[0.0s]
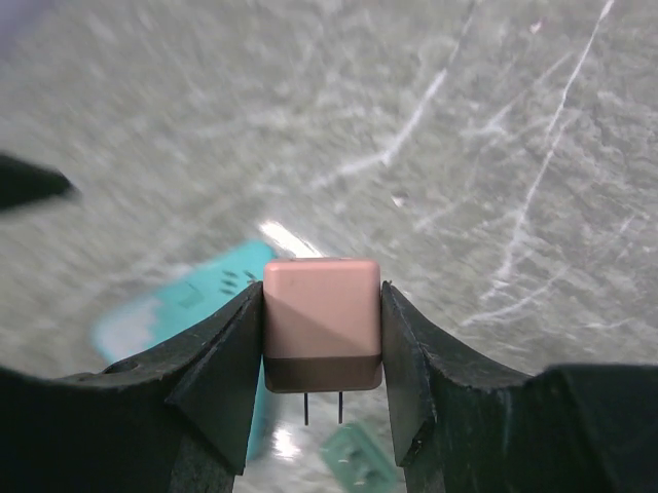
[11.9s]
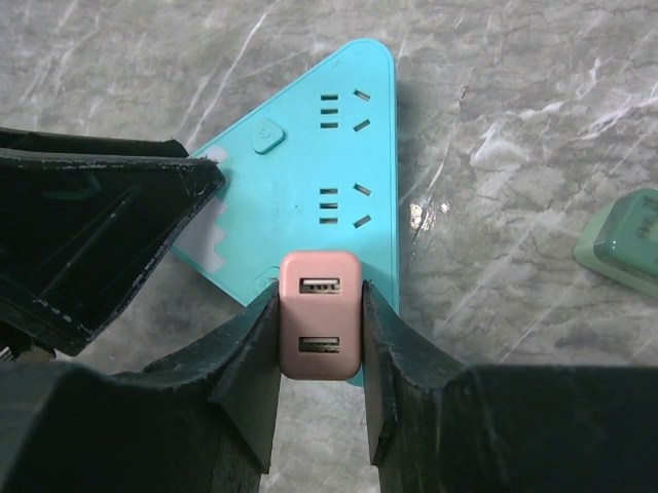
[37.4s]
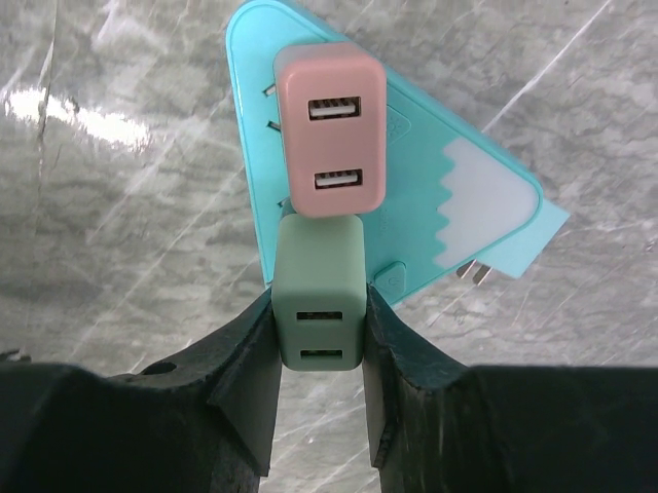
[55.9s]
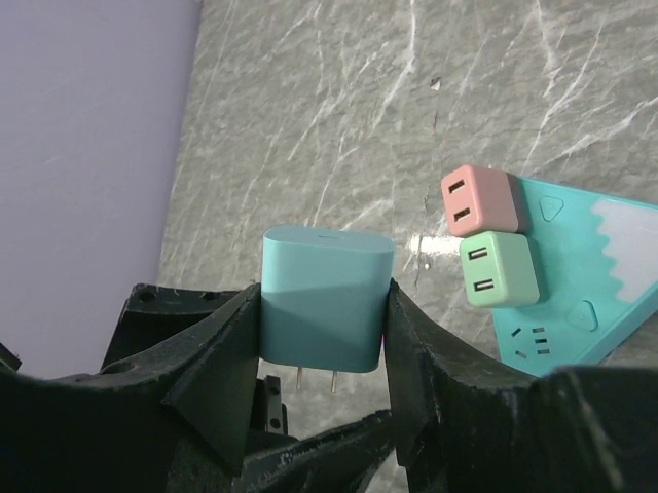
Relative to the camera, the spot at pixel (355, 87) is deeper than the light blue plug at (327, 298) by 0.296 m.
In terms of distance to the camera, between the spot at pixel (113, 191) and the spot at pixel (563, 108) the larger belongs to the spot at pixel (113, 191).
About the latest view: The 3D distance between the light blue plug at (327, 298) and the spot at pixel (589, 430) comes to 0.099 m.
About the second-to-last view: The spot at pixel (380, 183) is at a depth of 0.106 m.
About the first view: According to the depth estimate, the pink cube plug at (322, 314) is 0.137 m from the camera.
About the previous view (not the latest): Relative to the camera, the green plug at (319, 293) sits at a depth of 0.107 m.
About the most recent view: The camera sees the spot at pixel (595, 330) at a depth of 0.213 m.
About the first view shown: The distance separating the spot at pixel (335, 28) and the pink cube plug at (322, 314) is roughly 0.341 m.
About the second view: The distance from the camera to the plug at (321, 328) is 0.128 m.
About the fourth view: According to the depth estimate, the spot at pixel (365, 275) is 0.125 m from the camera.
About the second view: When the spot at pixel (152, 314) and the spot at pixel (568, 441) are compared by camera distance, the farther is the spot at pixel (152, 314).
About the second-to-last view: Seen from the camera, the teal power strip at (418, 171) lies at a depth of 0.146 m.
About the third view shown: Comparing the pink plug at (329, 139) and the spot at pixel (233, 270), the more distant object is the spot at pixel (233, 270).
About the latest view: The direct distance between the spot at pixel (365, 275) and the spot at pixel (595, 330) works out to 0.160 m.
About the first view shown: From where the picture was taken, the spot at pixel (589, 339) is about 0.259 m away.
